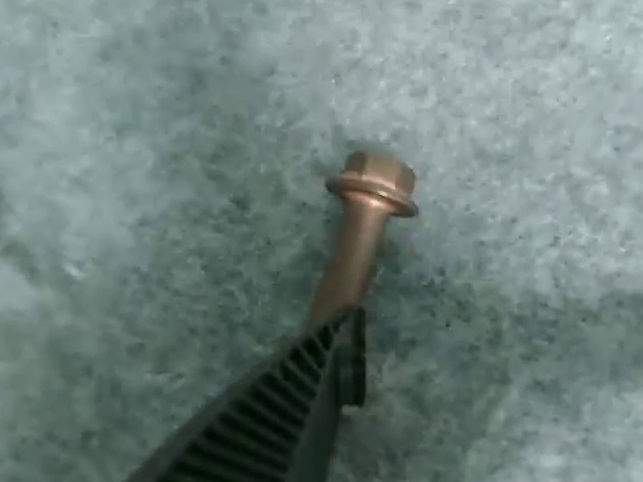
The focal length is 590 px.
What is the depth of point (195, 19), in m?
0.150
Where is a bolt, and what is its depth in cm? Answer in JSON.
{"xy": [359, 244], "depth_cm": 12.4}
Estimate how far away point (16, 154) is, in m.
0.141
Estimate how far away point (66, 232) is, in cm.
13.5
